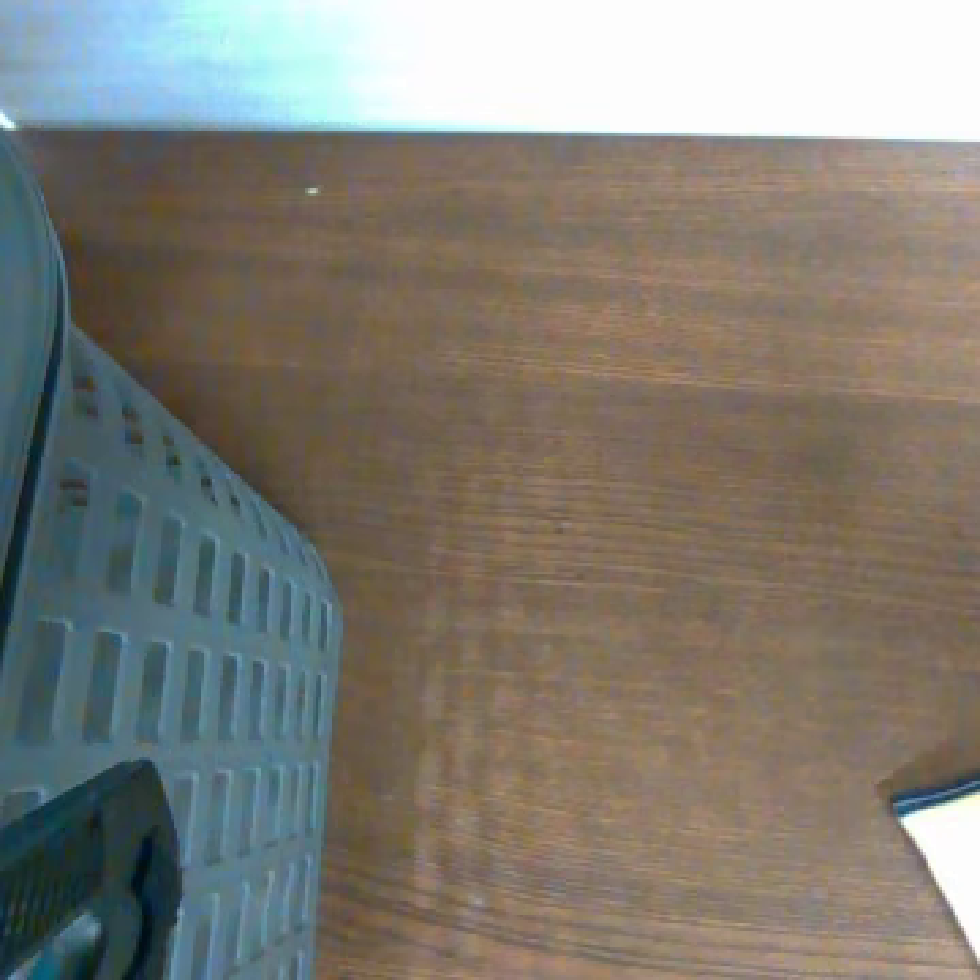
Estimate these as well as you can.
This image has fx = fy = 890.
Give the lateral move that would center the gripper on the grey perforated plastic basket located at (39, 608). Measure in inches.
4.9 inches left

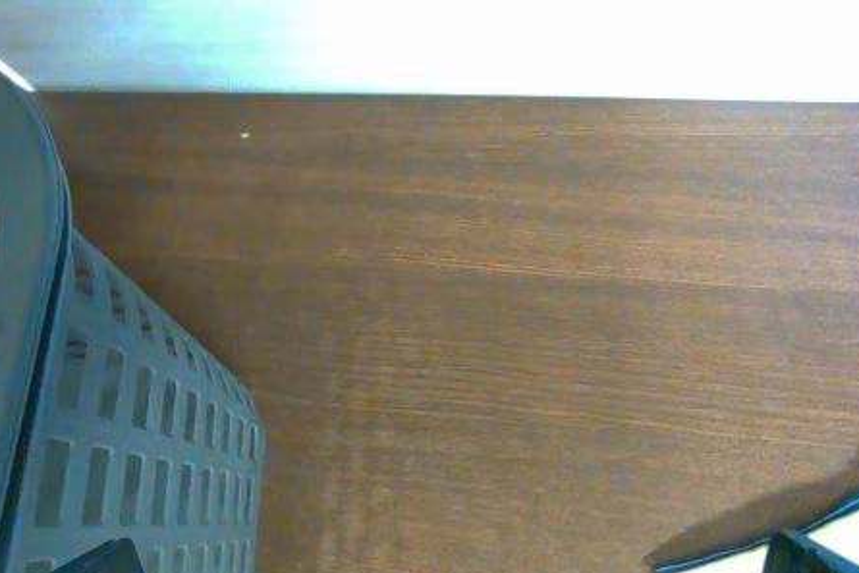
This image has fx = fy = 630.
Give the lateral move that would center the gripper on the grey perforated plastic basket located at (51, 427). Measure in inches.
4.9 inches left

